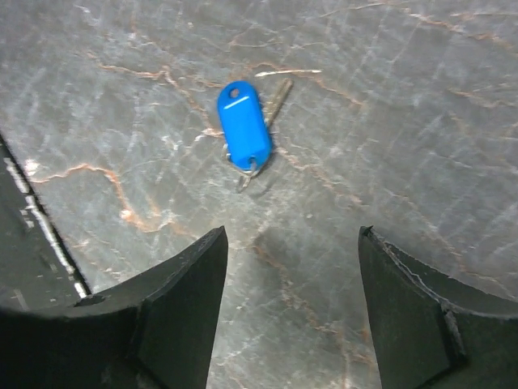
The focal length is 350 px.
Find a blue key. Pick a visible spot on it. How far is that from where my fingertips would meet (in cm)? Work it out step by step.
Where the fingertips would meet: at (292, 235), depth ≈ 15.0 cm
Blue key: at (246, 134), depth ≈ 17.0 cm
Forward = object depth − fingertip depth = 17.0 − 15.0 = 2.0 cm
Right of the fingertips ≈ -2.3 cm
Down from the fingertips ≈ -4.7 cm
Straight-line distance = √(forward² + right² + down²) = √(2.0² + (-2.3)² + (-4.7)²) = 5.6 cm
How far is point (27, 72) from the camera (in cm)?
22.6
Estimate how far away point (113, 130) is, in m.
0.201
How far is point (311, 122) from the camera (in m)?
0.168
